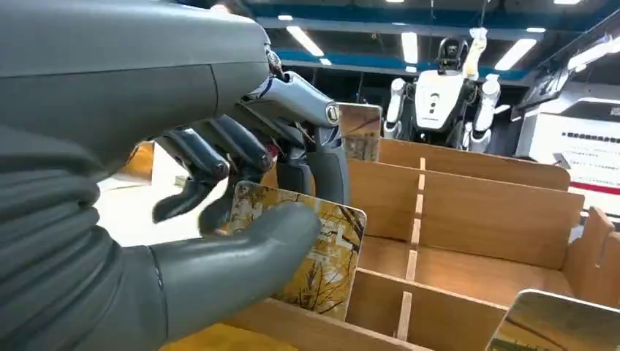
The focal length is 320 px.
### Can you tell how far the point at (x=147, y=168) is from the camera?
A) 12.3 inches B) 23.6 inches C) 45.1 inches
B)

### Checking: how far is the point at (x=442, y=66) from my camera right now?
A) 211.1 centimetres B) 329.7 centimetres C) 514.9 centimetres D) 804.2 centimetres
A)

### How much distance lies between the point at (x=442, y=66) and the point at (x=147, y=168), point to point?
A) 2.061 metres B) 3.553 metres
A)

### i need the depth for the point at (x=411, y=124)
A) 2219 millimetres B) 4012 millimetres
A)

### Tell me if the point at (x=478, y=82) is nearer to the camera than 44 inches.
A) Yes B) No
B)

